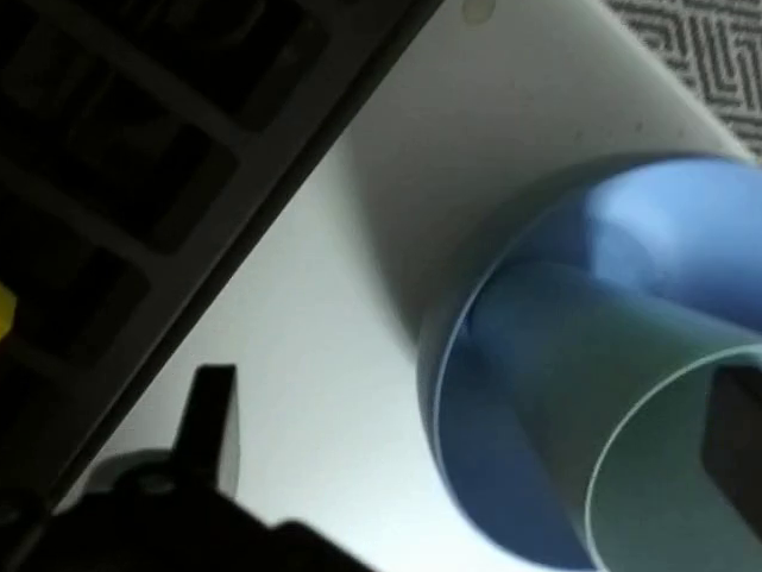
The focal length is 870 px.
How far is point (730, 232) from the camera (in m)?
0.334
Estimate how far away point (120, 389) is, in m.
0.305
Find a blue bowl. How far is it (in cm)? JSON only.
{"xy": [757, 240], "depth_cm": 32.9}
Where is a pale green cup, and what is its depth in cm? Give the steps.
Location: (567, 359)
Edge pixels: (595, 563), (683, 309)
Size in the image = √((683 − 595)² + (563 − 309)²) = 269 px
True size ≈ 8.2 cm
Depth = focal length × true size / size in the image = 870 × 8.2 / 269 = 26.5 cm
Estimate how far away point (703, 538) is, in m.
0.263
